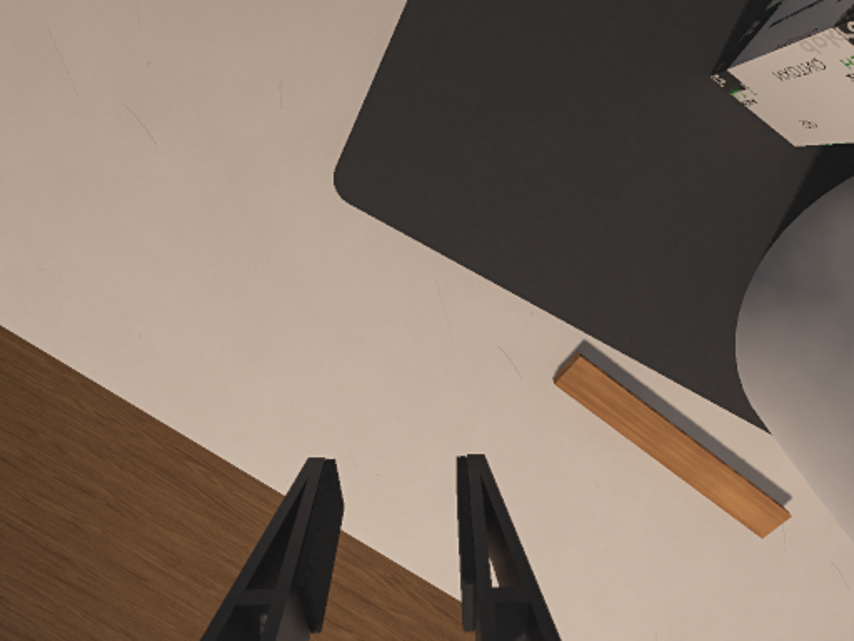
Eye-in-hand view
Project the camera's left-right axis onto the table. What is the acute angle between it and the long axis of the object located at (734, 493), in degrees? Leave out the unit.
36
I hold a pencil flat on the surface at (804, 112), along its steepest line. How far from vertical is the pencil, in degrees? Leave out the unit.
0
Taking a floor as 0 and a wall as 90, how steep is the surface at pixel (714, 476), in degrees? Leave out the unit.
0
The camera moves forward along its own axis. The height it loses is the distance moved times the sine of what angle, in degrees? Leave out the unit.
71
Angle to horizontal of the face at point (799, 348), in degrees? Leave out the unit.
84
